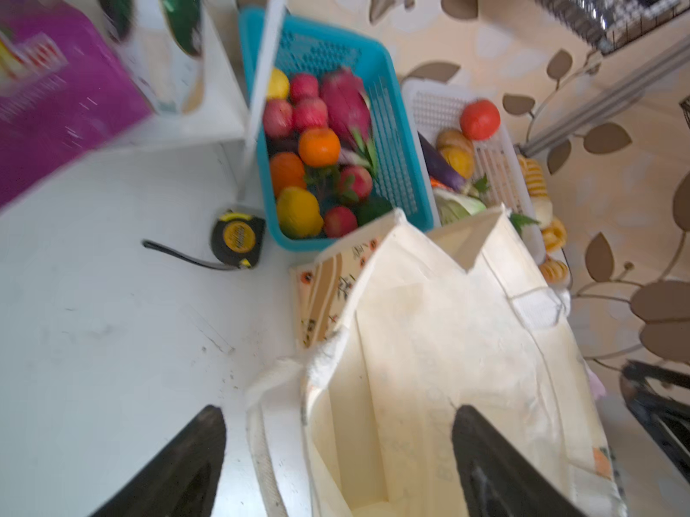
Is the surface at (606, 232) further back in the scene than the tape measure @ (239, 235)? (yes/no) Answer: yes
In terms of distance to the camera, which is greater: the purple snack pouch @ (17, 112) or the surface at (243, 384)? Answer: surface at (243, 384)
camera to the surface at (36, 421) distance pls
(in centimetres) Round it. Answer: 30
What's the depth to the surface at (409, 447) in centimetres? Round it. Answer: 39
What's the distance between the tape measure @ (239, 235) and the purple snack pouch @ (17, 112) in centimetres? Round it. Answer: 23
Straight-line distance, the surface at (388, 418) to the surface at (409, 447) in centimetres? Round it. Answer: 4
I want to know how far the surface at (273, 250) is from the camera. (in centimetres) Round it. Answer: 45
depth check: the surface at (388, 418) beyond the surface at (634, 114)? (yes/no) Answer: no
